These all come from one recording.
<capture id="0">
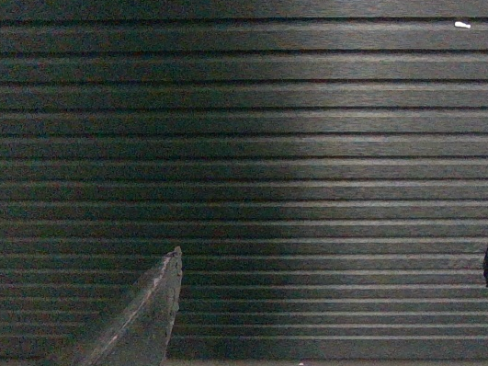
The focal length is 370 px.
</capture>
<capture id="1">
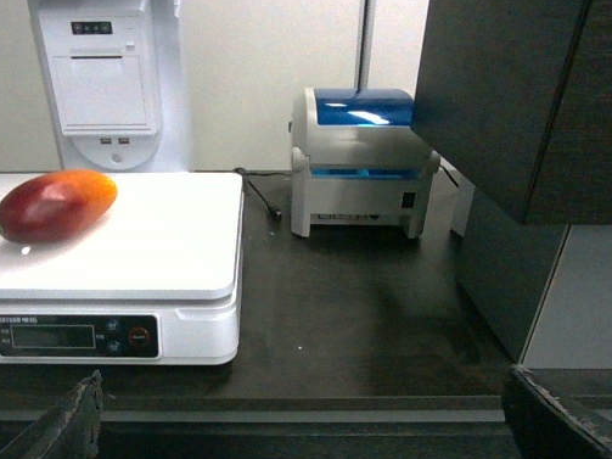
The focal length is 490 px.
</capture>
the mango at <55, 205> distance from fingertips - 37.5 centimeters
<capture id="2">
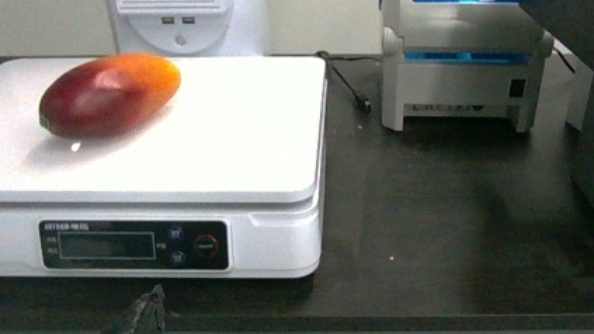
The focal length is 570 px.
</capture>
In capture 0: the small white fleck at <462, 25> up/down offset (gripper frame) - up 3.1 centimeters
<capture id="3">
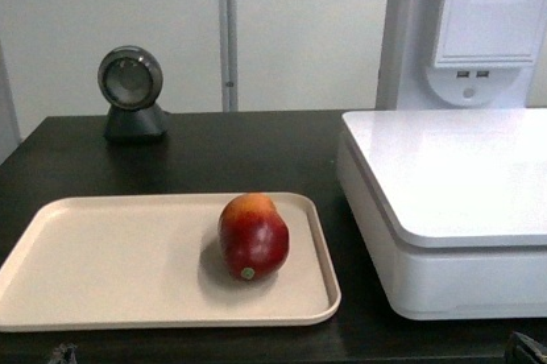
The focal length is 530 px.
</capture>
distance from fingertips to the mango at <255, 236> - 35.5 centimeters
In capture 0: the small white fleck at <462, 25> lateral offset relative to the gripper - right 11.2 centimeters
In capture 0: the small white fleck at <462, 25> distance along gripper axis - 21.8 centimeters
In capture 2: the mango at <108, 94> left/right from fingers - left 18.3 centimeters
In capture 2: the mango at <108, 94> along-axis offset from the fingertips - 31.5 centimeters
